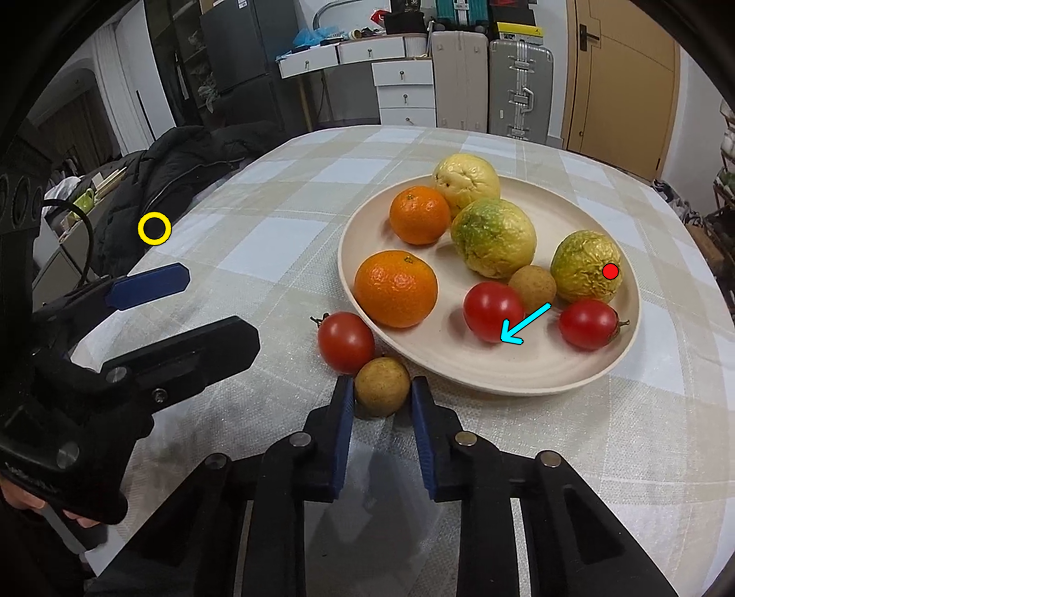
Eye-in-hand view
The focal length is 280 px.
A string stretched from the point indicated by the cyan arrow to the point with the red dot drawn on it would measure 7.5 cm.
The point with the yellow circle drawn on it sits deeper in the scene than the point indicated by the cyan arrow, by 33.7 cm.
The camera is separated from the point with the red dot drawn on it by 11.3 cm.
